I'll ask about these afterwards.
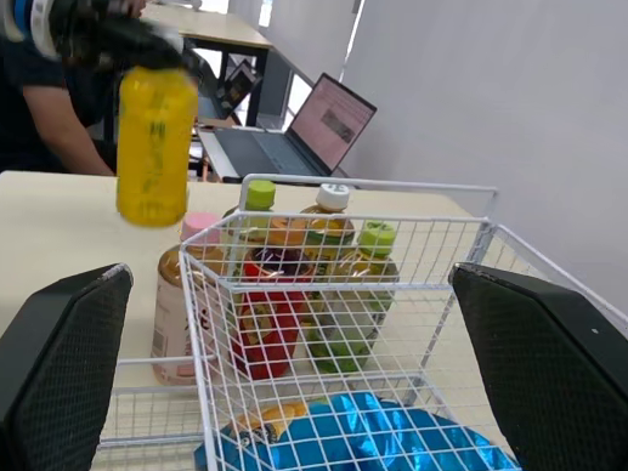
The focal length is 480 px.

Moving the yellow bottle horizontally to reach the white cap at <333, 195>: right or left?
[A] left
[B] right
B
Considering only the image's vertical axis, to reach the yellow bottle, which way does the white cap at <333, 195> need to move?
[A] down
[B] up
B
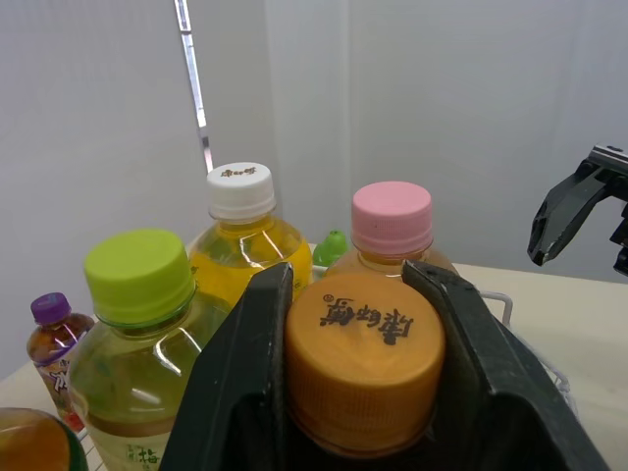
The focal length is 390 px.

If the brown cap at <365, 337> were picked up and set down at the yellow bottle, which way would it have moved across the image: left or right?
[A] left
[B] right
A
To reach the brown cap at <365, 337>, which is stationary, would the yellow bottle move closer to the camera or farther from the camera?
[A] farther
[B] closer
B
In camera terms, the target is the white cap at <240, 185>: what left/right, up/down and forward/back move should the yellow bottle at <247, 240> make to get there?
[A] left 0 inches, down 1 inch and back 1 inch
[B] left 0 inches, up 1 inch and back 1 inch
B
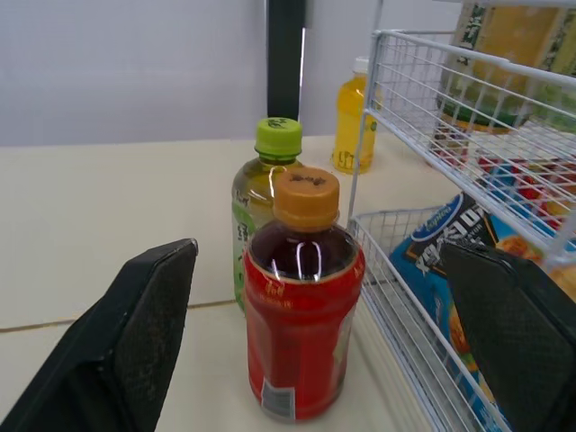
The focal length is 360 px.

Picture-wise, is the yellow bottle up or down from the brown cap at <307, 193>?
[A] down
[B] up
B
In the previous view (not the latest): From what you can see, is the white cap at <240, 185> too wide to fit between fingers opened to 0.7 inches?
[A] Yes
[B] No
A
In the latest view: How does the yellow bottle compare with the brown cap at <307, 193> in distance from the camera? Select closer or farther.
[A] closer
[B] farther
B
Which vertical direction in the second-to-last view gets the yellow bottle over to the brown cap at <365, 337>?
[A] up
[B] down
B
